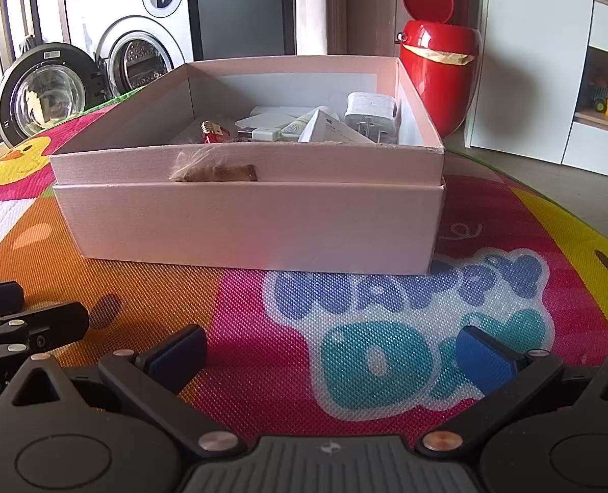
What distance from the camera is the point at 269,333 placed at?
16.2 centimetres

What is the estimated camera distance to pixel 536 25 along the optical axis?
41.99 inches

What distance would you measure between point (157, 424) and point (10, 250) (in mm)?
247

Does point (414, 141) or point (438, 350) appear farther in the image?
point (414, 141)

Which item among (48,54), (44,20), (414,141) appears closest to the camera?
(414,141)

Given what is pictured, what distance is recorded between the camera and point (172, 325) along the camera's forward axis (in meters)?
0.167

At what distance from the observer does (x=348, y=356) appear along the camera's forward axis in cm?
15.0

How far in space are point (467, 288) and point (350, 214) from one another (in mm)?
69

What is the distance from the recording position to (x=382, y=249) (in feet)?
0.568

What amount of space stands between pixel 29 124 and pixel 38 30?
0.664 meters

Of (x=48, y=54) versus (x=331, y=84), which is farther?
(x=48, y=54)

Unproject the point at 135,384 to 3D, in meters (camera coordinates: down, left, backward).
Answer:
(0.030, 0.037, -0.074)

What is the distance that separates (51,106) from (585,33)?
221.6cm

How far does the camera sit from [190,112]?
330 millimetres

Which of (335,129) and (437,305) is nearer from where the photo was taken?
(437,305)

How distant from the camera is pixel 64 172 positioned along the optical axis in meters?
0.169

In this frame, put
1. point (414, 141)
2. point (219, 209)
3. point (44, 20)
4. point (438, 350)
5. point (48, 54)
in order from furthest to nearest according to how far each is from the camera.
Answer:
point (44, 20), point (48, 54), point (414, 141), point (219, 209), point (438, 350)

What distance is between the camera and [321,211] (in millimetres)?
164

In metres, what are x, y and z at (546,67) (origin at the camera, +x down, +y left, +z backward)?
(-0.706, -0.939, -1.152)

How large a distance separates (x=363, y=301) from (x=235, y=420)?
79 mm

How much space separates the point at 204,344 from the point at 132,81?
164.8cm

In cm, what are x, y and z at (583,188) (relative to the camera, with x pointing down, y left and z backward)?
(-23.7, -113.6, -123.8)

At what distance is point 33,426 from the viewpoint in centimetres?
5.2
